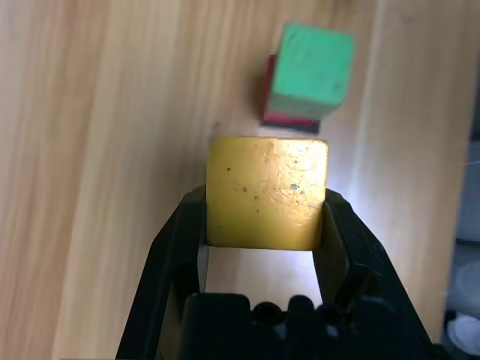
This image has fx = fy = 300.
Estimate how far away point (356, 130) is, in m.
0.241
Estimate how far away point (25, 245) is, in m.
0.246
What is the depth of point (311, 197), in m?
0.098
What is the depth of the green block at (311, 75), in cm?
17.9
